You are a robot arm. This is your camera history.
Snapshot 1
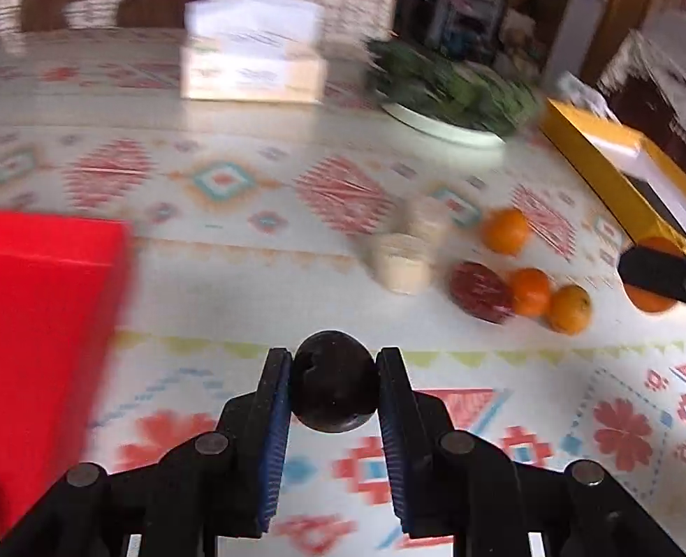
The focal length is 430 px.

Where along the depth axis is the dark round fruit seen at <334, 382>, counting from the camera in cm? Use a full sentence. The camera is separated from the dark round fruit seen at <334, 382> by 11.3cm.
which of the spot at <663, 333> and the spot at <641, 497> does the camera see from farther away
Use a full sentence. Of the spot at <663, 333> and the spot at <641, 497>, the camera is farther from the spot at <663, 333>.
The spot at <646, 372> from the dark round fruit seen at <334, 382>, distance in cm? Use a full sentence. The segment joining the spot at <646, 372> and the dark round fruit seen at <334, 382> has a length of 26.6cm.
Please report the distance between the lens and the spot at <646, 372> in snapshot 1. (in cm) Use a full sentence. The distance between the lens and the spot at <646, 372> in snapshot 1 is 25.2cm.
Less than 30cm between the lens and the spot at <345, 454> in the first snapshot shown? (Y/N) Y.
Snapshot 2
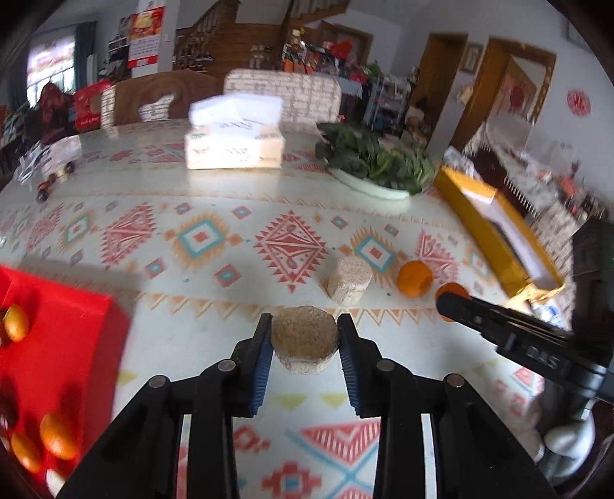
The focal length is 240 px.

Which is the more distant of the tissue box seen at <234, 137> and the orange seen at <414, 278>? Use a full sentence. Between the tissue box seen at <234, 137> and the orange seen at <414, 278>, the more distant from the lens is the tissue box.
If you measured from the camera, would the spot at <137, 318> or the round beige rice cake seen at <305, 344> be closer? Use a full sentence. Of the spot at <137, 318> and the round beige rice cake seen at <305, 344>, the lower depth value goes to the round beige rice cake seen at <305, 344>.
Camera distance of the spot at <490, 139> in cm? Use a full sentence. The spot at <490, 139> is at a depth of 112.6cm.
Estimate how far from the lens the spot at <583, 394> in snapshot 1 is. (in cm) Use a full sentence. Relative to the camera, the spot at <583, 394> in snapshot 1 sits at a depth of 23.0cm.
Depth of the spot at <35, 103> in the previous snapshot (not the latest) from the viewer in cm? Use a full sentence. Along the camera's viewing axis, the spot at <35, 103> in the previous snapshot (not the latest) is 34.0cm out.
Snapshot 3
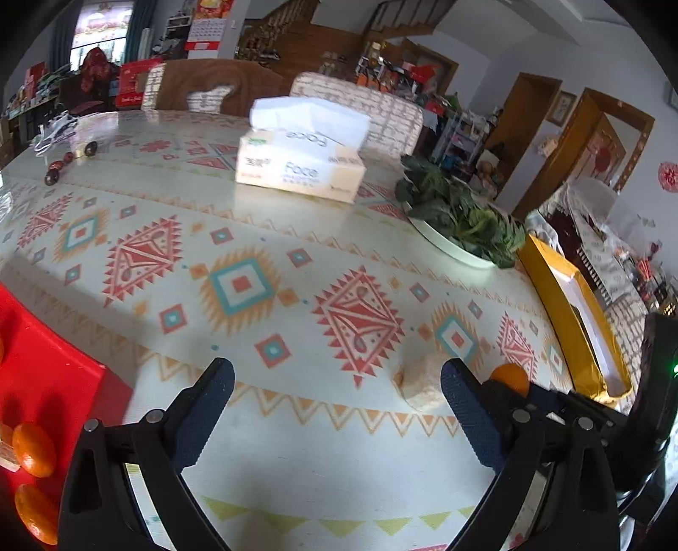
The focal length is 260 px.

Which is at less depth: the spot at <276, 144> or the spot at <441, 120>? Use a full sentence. Comparing the spot at <276, 144> with the spot at <441, 120>, the nearer to the camera is the spot at <276, 144>.
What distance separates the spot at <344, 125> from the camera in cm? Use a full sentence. The distance between the lens and the spot at <344, 125> is 25.7cm.
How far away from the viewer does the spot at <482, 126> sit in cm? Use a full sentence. Along the camera's viewing axis, the spot at <482, 126> is 278.4cm out.
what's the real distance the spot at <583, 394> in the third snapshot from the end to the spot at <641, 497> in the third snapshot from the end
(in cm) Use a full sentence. The distance of the spot at <583, 394> in the third snapshot from the end from the spot at <641, 497> in the third snapshot from the end is about 7.9cm.
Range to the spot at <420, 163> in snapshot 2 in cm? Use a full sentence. The depth of the spot at <420, 163> in snapshot 2 is 34.0cm.
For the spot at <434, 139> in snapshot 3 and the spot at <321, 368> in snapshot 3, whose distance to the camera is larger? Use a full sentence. Of the spot at <434, 139> in snapshot 3 and the spot at <321, 368> in snapshot 3, the camera is farther from the spot at <434, 139> in snapshot 3.
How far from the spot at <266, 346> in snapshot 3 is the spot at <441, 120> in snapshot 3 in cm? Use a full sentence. The 3D distance between the spot at <441, 120> in snapshot 3 and the spot at <266, 346> in snapshot 3 comes to 410.2cm.
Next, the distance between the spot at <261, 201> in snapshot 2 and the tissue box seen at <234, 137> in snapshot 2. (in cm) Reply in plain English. Straight-line distance, the spot at <261, 201> in snapshot 2 to the tissue box seen at <234, 137> in snapshot 2: 10.3cm.
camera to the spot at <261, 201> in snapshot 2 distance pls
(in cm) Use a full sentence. Along the camera's viewing axis, the spot at <261, 201> in snapshot 2 is 27.6cm out.
